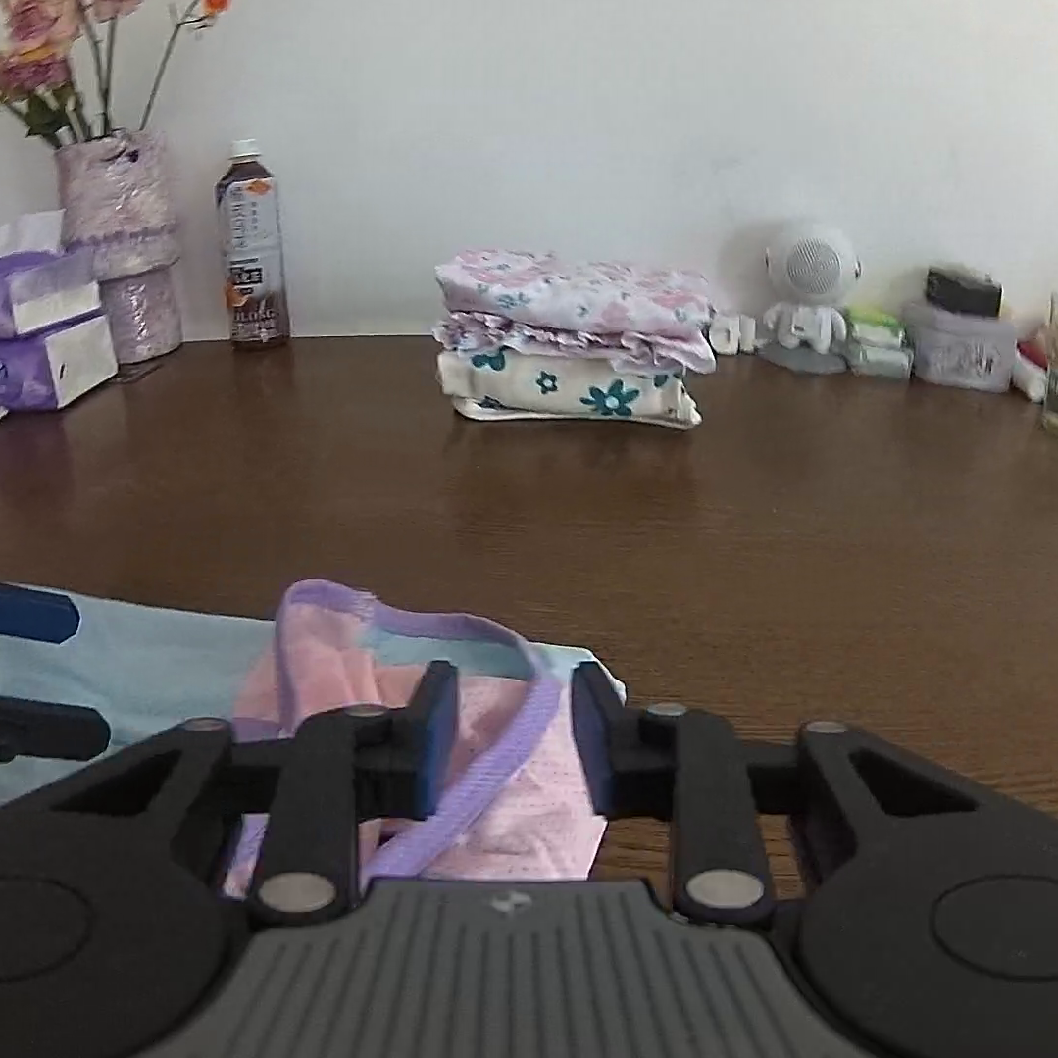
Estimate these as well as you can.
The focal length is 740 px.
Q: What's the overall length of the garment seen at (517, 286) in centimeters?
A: About 17.3 centimeters.
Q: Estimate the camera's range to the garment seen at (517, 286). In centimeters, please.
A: Around 44.7 centimeters.
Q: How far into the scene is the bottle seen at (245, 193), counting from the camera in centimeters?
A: Roughly 62.2 centimeters from the viewpoint.
